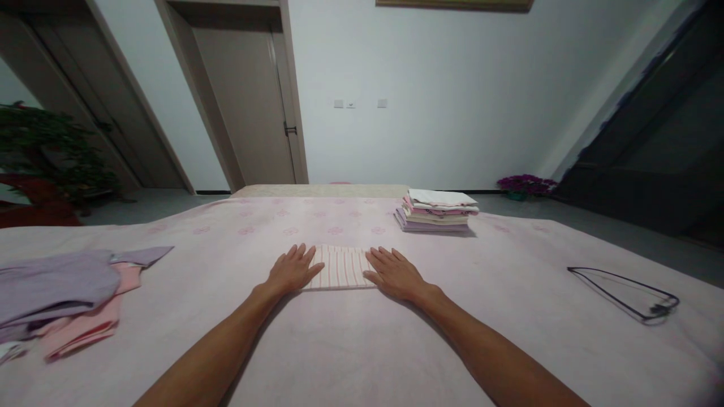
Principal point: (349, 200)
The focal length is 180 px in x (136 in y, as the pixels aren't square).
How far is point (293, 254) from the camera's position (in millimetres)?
463

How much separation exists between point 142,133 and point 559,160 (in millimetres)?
4385

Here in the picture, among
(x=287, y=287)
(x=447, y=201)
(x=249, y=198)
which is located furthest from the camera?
(x=249, y=198)

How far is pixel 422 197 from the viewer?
1.839ft

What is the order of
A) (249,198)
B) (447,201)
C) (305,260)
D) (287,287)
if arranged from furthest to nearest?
(249,198) > (447,201) > (305,260) > (287,287)

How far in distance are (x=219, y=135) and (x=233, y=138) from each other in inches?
7.01

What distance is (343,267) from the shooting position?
1.409ft

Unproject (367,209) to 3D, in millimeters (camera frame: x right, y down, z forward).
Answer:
(78, 50, 776)

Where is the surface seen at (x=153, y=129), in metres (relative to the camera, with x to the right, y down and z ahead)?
(-1.855, -0.894, 1.665)

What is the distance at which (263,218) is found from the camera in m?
0.68

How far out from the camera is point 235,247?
0.52 meters

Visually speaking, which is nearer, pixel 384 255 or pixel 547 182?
pixel 384 255

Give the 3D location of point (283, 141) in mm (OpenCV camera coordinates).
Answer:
(-735, -868, 1939)

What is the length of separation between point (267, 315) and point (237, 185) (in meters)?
2.21

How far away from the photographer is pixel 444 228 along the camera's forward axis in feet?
1.92

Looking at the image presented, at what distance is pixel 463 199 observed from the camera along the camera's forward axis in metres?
0.55

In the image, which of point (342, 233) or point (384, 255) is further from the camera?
point (342, 233)

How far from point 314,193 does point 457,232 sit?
68.4 cm

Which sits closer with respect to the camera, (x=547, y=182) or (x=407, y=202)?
(x=407, y=202)

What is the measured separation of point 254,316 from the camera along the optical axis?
0.924 ft

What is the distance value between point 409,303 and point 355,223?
367mm

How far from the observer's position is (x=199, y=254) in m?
0.49

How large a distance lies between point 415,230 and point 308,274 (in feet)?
1.24
